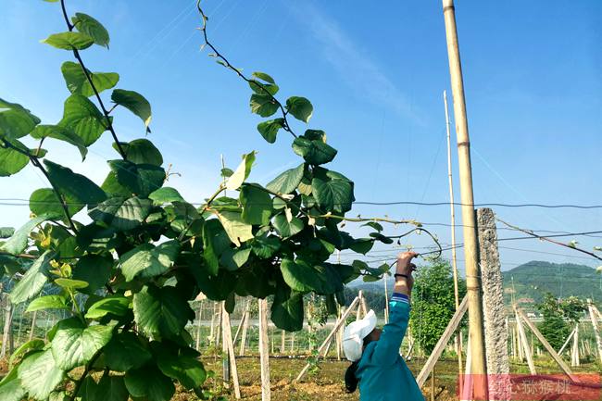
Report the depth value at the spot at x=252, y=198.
The estimated depth of the spot at x=252, y=198 from the camera is 295.6 cm.

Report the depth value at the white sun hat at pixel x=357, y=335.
The estimated depth of the white sun hat at pixel x=357, y=335 from the camera is 396.0 cm.

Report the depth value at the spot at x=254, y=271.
The estimated depth of the spot at x=254, y=271 from the camera is 320.1 cm.

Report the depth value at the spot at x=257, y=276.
The estimated depth of the spot at x=257, y=276 from the camera is 322.0 cm.

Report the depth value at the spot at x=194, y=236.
The estimated depth of the spot at x=194, y=236 from the camera is 296.9 cm.

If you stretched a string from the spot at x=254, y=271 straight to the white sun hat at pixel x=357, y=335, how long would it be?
As the crow flies, the spot at x=254, y=271 to the white sun hat at pixel x=357, y=335 is 99.1 cm.

